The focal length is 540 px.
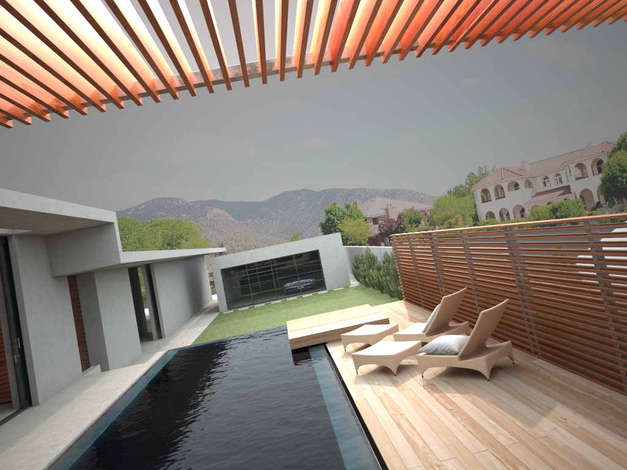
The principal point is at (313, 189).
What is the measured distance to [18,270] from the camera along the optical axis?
34.1 feet

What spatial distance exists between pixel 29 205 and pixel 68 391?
4.95m

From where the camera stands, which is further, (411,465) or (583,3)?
(411,465)

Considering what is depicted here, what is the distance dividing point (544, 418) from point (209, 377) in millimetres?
6238

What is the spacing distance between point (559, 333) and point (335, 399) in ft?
9.31

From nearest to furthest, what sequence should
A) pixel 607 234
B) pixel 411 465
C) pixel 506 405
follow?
pixel 411 465
pixel 607 234
pixel 506 405

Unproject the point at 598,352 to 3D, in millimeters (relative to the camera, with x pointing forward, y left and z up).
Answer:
(5517, -2906, -1659)

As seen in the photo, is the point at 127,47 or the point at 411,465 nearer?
the point at 127,47

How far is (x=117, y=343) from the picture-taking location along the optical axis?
15296 mm

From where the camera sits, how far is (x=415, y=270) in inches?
488

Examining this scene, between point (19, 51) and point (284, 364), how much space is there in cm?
802

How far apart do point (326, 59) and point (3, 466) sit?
690 cm

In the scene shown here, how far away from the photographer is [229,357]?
36.6 ft

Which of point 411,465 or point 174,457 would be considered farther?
point 174,457

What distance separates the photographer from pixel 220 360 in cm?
1103

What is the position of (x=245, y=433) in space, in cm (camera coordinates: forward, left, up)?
(632, 79, -285)

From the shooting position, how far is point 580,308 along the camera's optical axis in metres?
5.71

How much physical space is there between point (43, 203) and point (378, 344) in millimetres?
5624

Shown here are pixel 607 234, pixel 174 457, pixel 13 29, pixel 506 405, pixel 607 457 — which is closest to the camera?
pixel 13 29

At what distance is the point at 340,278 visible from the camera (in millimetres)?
27886

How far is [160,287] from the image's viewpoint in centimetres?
2203

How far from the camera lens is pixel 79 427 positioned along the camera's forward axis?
26.3 ft

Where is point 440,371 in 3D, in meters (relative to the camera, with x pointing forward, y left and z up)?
(7.22, -1.70, -2.42)
